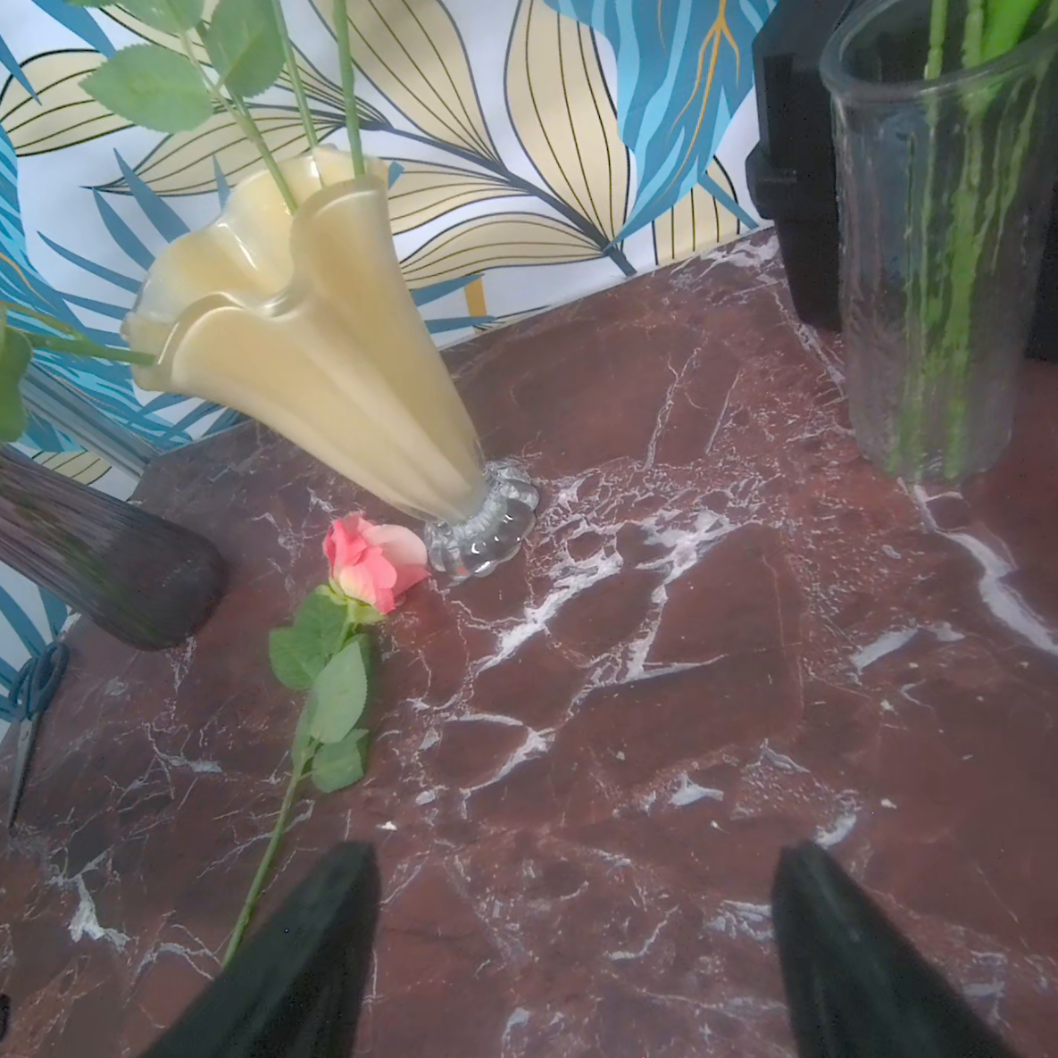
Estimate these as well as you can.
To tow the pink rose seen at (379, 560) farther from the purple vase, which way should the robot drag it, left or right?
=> right
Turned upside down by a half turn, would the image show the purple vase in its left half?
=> no
